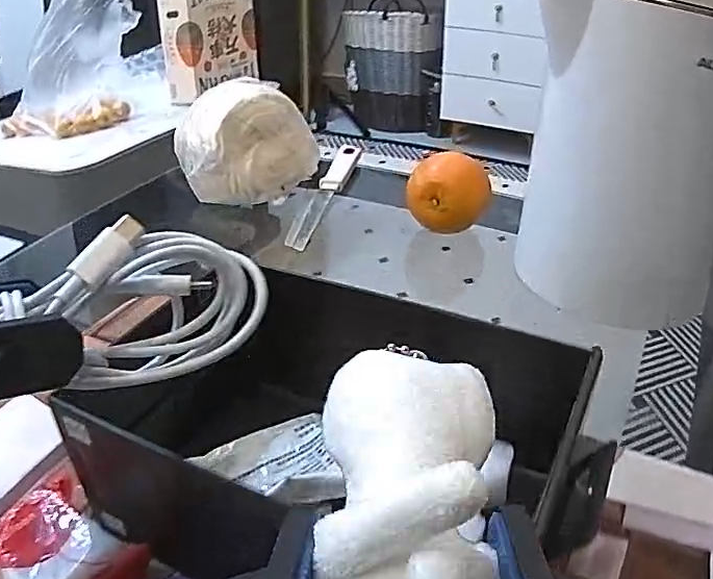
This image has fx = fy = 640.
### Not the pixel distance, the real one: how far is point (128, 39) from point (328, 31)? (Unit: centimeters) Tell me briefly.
The Euclidean distance from point (128, 39) to point (328, 31) measures 122 cm.

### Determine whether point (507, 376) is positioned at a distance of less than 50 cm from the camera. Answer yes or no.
Yes.

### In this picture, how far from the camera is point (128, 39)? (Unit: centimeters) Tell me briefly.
The distance between the lens and point (128, 39) is 134 cm.

